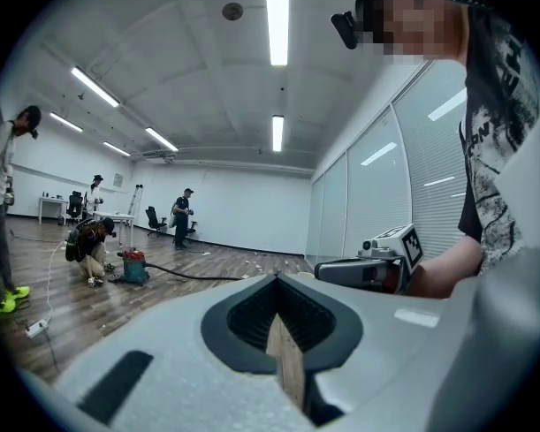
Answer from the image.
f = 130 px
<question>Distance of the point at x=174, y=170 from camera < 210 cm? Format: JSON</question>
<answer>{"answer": false}</answer>
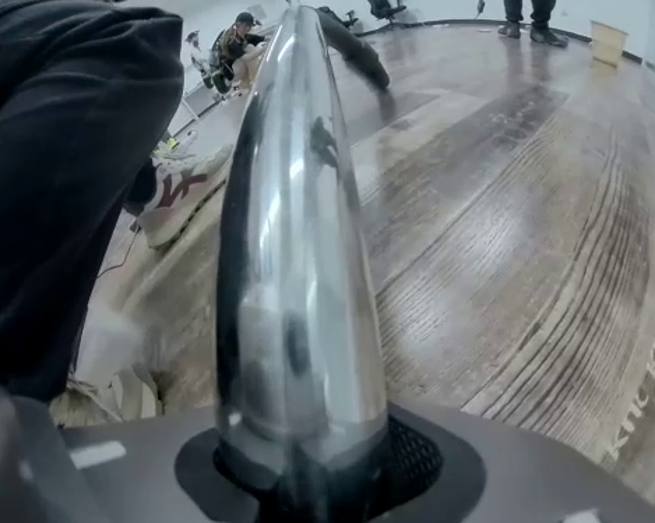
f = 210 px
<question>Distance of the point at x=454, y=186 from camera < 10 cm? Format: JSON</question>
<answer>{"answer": false}</answer>
